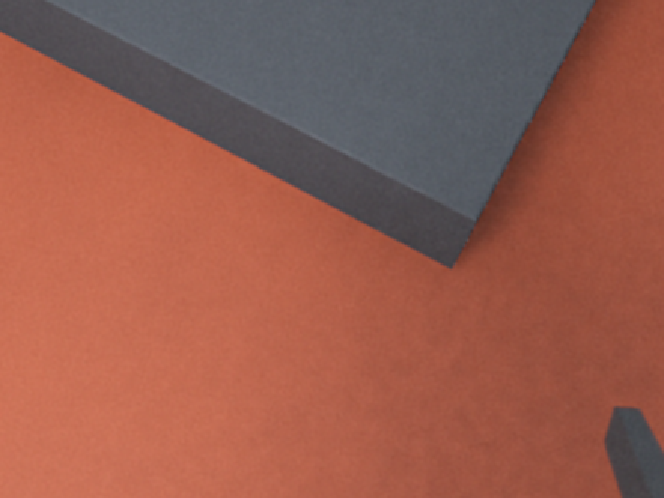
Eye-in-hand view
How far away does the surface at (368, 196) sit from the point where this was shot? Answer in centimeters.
22.7cm
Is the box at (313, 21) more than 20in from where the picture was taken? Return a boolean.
False
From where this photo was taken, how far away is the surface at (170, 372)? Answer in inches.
9.1in
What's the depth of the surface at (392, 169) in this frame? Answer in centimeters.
20.7cm
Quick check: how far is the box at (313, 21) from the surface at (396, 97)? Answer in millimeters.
38mm
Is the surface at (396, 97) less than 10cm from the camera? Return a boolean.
False
